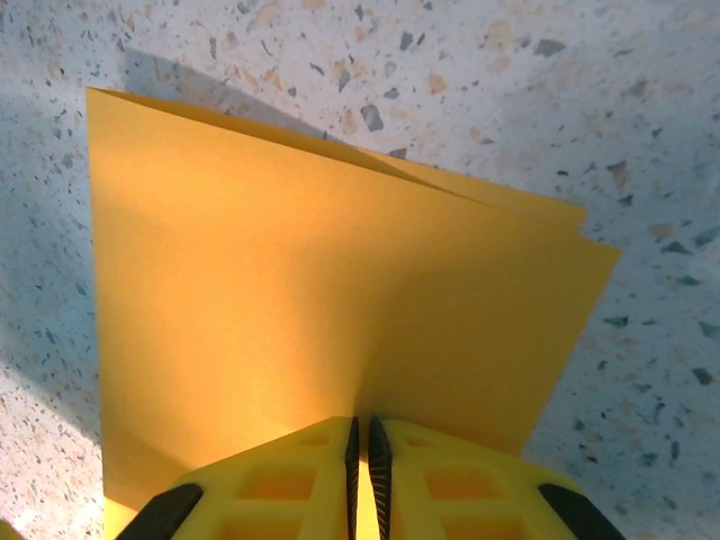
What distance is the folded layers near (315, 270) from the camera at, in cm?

The z-distance from the camera to the folded layers near (315, 270) is 8.5 centimeters.

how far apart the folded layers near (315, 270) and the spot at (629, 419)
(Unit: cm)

A straight line from the folded layers near (315, 270) to the spot at (629, 419) would be 5.9 centimeters long.

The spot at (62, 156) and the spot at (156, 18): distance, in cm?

The distance of the spot at (62, 156) from the spot at (156, 18) is about 4.7 centimeters.

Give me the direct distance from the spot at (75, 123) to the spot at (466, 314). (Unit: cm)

In the real scene, the spot at (75, 123) and the spot at (466, 314) are separated by 10.1 centimeters, point to point.

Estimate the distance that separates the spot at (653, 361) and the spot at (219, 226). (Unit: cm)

The distance separating the spot at (653, 361) and the spot at (219, 226) is roughly 8.0 centimeters.

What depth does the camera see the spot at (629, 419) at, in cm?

In this image, the depth of the spot at (629, 419) is roughly 7.0 centimeters.

